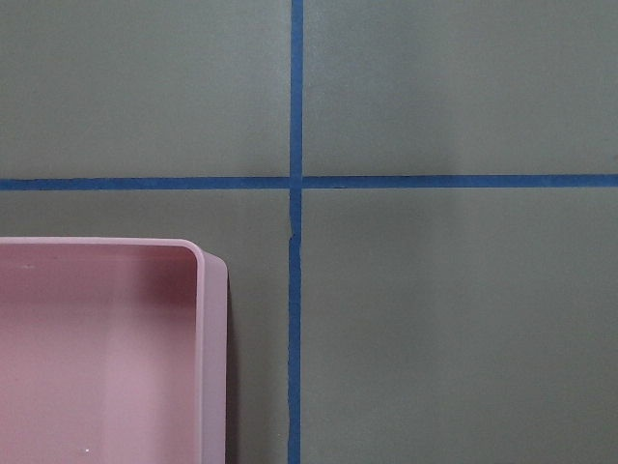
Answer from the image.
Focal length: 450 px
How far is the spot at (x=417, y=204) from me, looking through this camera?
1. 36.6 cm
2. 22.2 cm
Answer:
1
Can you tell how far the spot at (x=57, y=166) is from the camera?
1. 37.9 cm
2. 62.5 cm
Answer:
1
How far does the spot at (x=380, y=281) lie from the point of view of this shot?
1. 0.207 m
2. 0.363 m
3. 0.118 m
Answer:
2
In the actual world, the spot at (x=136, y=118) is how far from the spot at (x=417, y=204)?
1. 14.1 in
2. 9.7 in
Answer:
2
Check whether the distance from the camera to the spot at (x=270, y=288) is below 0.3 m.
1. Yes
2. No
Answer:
2
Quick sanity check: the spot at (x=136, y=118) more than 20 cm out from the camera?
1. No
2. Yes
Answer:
2
